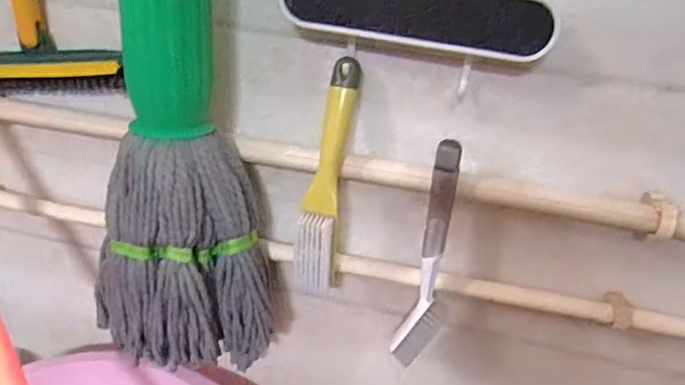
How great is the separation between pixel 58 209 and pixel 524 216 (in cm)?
52.7

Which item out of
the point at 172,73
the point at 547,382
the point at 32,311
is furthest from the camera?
the point at 32,311

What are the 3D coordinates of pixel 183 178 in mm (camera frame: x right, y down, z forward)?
(-139, -12, 451)

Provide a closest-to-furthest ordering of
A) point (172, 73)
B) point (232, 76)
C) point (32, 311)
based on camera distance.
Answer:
point (172, 73), point (232, 76), point (32, 311)

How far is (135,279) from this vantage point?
19.58 inches

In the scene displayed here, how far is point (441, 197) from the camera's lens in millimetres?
476

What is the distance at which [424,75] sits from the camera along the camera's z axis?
48.4 centimetres

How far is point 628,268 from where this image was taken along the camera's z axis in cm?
51.5

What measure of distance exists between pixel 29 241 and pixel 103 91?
10.16 inches

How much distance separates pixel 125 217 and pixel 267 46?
0.684 ft

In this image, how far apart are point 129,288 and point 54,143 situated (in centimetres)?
21.2

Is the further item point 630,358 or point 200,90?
point 630,358

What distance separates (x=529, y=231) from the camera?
52.9 centimetres

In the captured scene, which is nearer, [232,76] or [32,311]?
[232,76]

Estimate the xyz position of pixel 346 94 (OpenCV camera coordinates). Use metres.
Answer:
(0.004, -0.090, 0.471)

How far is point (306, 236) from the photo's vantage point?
47.8cm

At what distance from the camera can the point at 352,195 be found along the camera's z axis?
21.78 inches

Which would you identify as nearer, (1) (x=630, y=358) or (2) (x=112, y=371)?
(1) (x=630, y=358)

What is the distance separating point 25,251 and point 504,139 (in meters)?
0.632

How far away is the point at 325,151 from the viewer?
0.479 metres

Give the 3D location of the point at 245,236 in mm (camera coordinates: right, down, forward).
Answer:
(-94, 42, 498)

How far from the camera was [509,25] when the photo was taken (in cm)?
41.7

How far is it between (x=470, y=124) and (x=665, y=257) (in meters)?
0.227
